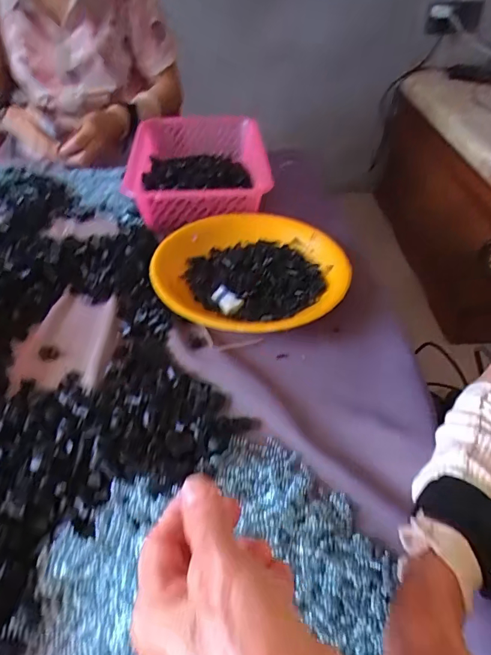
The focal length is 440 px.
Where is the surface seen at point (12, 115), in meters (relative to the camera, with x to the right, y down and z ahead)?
(-0.450, -0.409, 0.846)

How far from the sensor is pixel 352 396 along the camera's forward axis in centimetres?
45.5

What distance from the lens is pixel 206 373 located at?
46.4 cm

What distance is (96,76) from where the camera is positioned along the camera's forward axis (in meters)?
0.887

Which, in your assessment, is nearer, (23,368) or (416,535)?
(416,535)

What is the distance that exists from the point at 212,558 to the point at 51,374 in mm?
363

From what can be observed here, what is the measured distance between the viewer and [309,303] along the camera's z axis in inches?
21.08

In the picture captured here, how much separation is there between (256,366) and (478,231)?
30.50 inches

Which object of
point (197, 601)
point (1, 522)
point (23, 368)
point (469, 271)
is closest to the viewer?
point (197, 601)

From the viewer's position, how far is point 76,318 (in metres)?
0.530

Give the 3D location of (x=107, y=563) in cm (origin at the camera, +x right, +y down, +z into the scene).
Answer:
(-9.9, 16.9, 31.4)

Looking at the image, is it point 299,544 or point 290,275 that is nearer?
point 299,544

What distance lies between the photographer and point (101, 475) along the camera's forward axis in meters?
0.358

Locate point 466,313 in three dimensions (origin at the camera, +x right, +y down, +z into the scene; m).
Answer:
(0.591, -0.038, 1.172)

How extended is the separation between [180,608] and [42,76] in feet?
3.452

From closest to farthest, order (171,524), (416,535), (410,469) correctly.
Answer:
(171,524) → (416,535) → (410,469)

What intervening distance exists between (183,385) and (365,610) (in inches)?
9.79

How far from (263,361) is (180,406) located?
0.109 m

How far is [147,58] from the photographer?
2.992 ft

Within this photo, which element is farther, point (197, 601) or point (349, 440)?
point (349, 440)

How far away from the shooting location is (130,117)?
85.6 centimetres

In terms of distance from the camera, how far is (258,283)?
53.9cm

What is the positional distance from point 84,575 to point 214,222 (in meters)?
0.452
